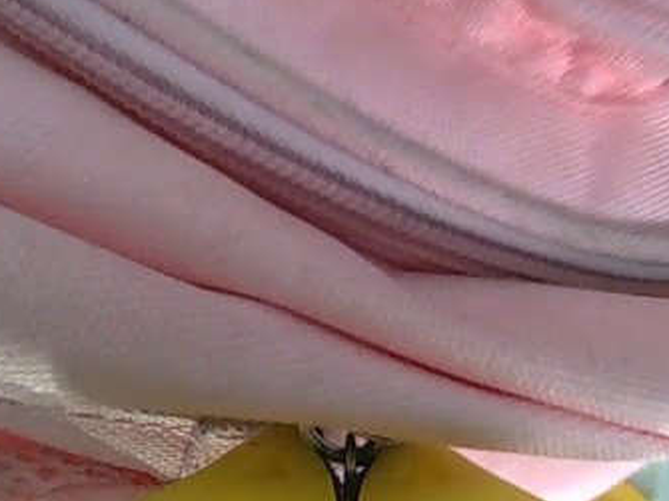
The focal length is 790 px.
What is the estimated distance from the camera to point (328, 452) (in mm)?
87

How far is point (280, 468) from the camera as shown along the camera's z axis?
0.082 metres

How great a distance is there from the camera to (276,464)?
0.274 feet

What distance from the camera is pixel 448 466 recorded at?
8.3 centimetres

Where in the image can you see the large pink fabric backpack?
[316,2]
